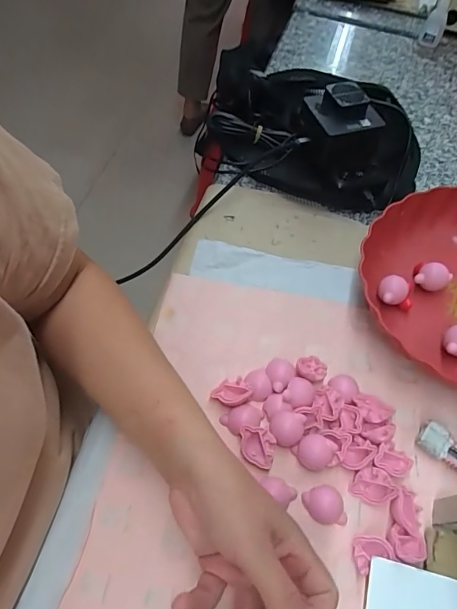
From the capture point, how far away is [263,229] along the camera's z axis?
0.48 metres

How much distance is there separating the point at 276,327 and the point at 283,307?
2.5cm

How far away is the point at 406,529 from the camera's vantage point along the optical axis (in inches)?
12.08

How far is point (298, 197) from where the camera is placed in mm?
498

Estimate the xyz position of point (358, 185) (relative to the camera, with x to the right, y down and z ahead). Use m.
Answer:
(0.160, -0.146, 0.506)

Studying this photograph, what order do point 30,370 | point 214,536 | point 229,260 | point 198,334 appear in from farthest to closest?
point 229,260
point 198,334
point 30,370
point 214,536

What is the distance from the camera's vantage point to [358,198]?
500mm

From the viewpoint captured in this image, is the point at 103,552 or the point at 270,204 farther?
the point at 270,204

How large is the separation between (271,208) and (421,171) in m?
0.23

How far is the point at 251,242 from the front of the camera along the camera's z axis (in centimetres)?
46.9

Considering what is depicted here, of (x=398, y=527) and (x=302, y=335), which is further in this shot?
(x=302, y=335)

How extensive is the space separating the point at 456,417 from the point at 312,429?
139 mm

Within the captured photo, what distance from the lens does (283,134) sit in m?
0.53

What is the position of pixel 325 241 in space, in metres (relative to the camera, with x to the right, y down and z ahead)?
(0.112, -0.073, 0.473)

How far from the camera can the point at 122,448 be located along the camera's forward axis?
334 millimetres

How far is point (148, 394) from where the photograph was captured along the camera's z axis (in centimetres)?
29.5

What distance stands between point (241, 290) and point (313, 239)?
4.35 inches

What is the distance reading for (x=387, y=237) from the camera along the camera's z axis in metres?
0.46

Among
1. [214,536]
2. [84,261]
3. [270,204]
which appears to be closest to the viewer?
[214,536]

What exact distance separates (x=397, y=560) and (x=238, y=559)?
0.470 ft

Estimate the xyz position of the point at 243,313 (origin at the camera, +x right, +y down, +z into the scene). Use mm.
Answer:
(16, 9, 420)

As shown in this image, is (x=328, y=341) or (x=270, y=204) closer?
(x=328, y=341)

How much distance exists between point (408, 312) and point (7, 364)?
1.184 feet
